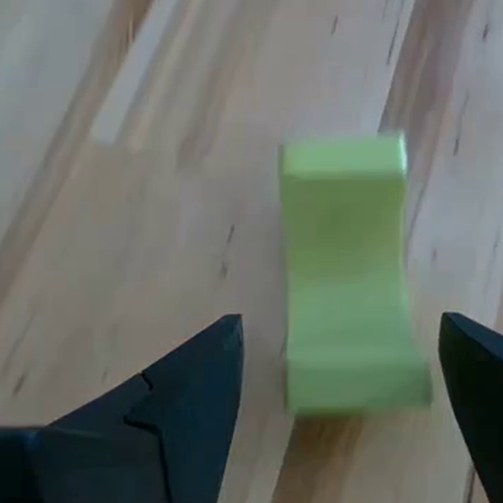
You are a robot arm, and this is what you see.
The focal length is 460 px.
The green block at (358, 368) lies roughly 1.5 cm from the fingertips.
